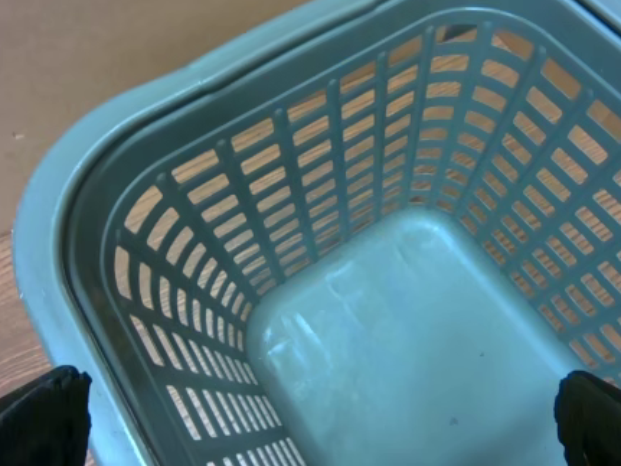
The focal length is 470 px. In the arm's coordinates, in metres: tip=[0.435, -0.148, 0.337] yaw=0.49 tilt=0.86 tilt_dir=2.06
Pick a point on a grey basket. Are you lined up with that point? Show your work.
Grey basket: pixel (468, 100)
Where the gripper would land if it went straight down: (336, 424)
Offset right in the image ≈ 0.087 m
Offset up in the image ≈ 0.193 m
Image right, in the arm's axes = (cos(yaw), sin(yaw)) = (cos(0.49), sin(0.49)) = (0.882, 0.471)
Image up, in the arm's axes = (-sin(yaw), cos(yaw)) = (-0.471, 0.882)
Move = offset right * image right + offset up * image up = 0.087 * (0.882, 0.471) + 0.193 * (-0.471, 0.882) = (-0.014, 0.211) m
Target = tip + move = (0.435, -0.148) + (-0.014, 0.211) = (0.421, 0.063) m
Length of the move = sqrt((-0.014)^2 + 0.211^2) = 0.211 m
Lined up (within 0.02 m)? 0.211 >= 0.02, so no
